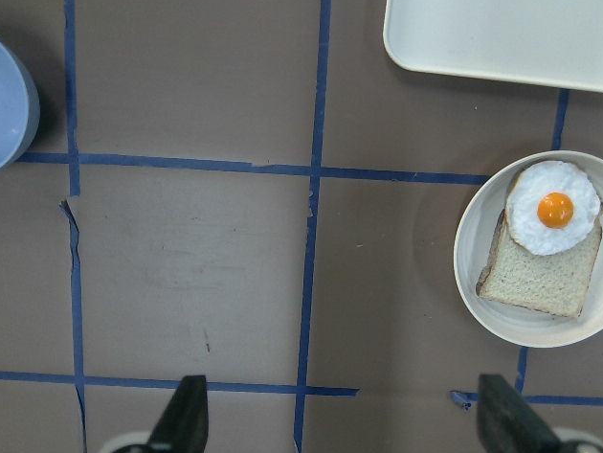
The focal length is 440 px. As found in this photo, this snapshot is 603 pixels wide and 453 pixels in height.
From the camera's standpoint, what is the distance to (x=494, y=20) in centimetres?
41.9

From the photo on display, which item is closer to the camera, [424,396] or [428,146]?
[428,146]

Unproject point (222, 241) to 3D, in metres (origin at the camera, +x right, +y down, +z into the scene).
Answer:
(-0.081, 0.016, 0.454)

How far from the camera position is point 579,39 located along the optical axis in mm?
423

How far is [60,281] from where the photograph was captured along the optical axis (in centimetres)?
45.9

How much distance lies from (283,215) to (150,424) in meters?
0.274

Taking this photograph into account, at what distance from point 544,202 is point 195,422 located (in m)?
0.399

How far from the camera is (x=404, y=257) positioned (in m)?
0.459

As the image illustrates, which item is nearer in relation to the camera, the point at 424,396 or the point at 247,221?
the point at 247,221

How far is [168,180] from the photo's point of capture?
17.44 inches

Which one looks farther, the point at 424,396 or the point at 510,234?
the point at 424,396

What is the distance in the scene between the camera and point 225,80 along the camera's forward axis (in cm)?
42.7

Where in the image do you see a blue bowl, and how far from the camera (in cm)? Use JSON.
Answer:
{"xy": [10, 101], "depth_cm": 42.1}

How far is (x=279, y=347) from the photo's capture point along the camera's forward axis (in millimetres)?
474

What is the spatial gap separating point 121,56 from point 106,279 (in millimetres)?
220

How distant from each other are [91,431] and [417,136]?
470 millimetres

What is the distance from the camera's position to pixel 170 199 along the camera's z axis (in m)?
0.446

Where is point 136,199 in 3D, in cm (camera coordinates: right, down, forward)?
(-16.5, -2.7, 44.6)
